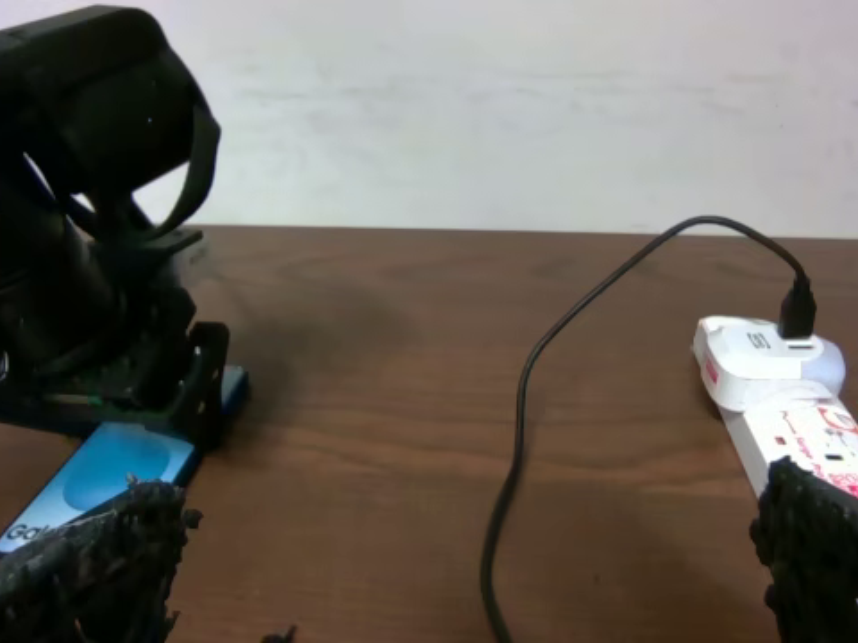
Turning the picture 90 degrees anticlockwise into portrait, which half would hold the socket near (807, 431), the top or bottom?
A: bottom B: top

B

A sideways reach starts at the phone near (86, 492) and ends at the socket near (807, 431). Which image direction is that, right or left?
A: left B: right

B

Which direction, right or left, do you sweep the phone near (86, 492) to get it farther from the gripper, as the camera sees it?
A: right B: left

B

